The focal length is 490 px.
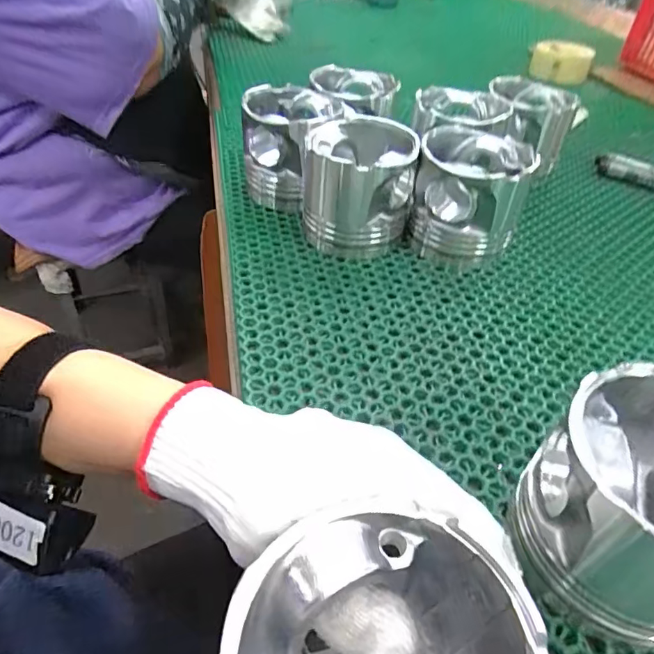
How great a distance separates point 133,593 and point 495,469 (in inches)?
11.74

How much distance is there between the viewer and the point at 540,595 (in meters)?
0.234

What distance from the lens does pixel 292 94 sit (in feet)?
1.588

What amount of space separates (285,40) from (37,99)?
465 mm

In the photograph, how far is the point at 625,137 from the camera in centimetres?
67.8

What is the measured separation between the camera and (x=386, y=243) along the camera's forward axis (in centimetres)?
42.5

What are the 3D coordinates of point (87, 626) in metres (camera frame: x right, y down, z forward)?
(-0.172, 0.215, 0.348)

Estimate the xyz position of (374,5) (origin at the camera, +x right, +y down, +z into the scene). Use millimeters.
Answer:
(130, -873, 1321)

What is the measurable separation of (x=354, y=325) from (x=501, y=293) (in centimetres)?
13.0

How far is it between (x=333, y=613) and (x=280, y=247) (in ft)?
1.067

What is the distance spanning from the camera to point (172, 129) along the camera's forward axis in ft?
3.709

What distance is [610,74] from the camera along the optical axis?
868 mm

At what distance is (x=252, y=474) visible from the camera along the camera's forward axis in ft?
0.640

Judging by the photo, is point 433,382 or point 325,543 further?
point 433,382

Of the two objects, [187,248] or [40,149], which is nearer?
[40,149]

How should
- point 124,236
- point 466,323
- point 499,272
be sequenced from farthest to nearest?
point 124,236 → point 499,272 → point 466,323

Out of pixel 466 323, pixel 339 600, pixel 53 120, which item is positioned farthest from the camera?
pixel 53 120

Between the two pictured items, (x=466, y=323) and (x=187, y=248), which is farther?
(x=187, y=248)

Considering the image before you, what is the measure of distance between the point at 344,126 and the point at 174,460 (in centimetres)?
33.3

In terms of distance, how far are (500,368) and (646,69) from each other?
840mm

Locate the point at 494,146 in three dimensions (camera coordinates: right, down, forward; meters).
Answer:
(0.147, -0.159, 0.427)

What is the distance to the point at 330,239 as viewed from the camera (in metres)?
0.425

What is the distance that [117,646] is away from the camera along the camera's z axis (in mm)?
355
